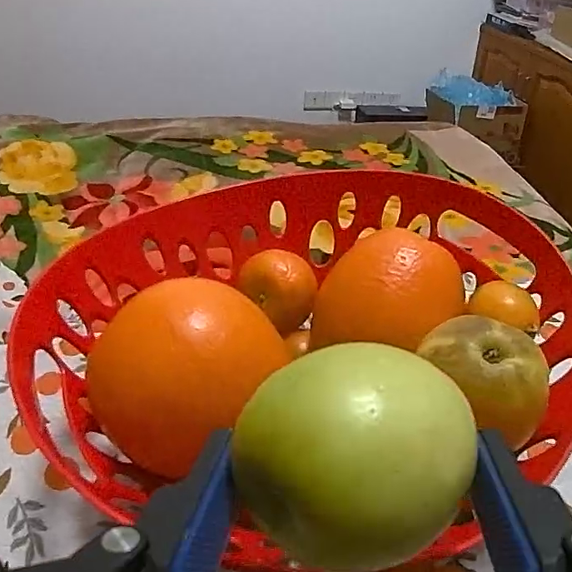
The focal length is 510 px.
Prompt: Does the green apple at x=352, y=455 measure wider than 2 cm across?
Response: Yes.

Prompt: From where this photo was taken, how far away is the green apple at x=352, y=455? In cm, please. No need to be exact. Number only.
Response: 9

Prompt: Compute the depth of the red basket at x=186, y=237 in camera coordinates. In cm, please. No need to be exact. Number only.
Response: 27

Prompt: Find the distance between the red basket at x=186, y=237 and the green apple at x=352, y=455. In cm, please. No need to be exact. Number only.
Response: 22

